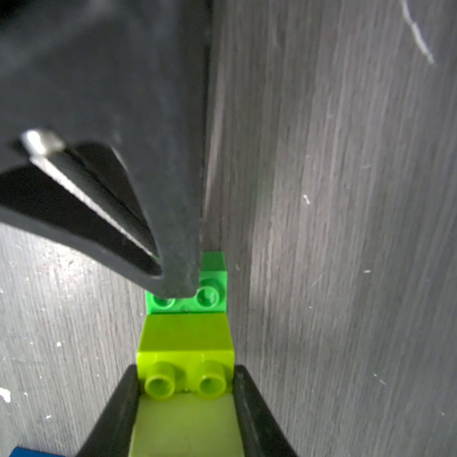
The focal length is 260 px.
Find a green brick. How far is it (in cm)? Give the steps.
Location: (187, 346)
Endpoints: (136, 357), (234, 355)
Apparent size = √((234 − 136)² + (357 − 355)²) = 98 px
Real size ≈ 3.2 cm
Distance = focal length × real size / apparent size = 260 × 3.2 / 98 = 8.5 cm
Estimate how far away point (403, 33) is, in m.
0.086
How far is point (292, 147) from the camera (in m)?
0.098
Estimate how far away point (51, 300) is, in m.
0.123
